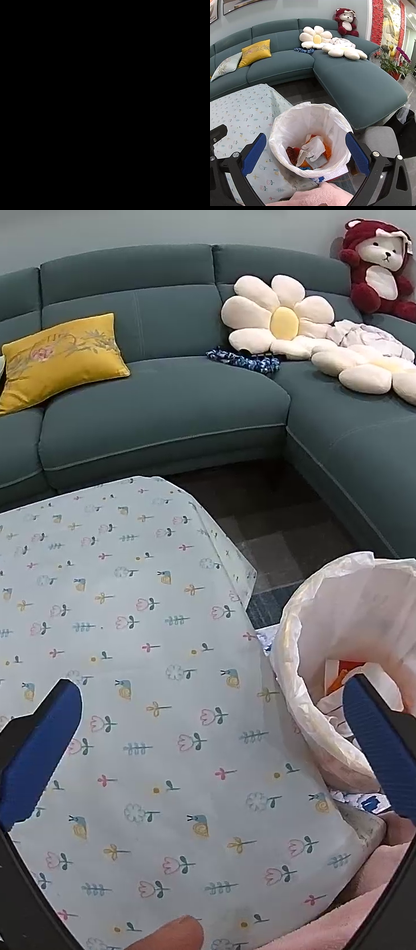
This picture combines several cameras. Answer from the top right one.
Give me the depth of the bin @ (280, 135).
A: 7.6 centimetres
B: 31.4 centimetres
C: 15.4 centimetres
B: 31.4 centimetres
Give me the depth of the point at (367, 111).
A: 47.3 centimetres
B: 25.0 centimetres
C: 169.0 centimetres
D: 89.4 centimetres
A: 47.3 centimetres
Give me the depth of the point at (281, 27).
A: 66.8 centimetres
B: 107.2 centimetres
C: 25.9 centimetres
D: 41.6 centimetres
B: 107.2 centimetres
Give me the depth of the point at (240, 118).
A: 48.0 centimetres
B: 33.4 centimetres
B: 33.4 centimetres
Give me the depth of the point at (288, 139).
A: 38.2 centimetres
B: 18.5 centimetres
A: 38.2 centimetres
Give me the depth of the point at (251, 47).
A: 56.0 centimetres
B: 147.5 centimetres
C: 90.8 centimetres
D: 239.5 centimetres
C: 90.8 centimetres
Looking at this photo, what's the depth of the point at (308, 178)?
A: 31.1 centimetres
B: 16.3 centimetres
A: 31.1 centimetres
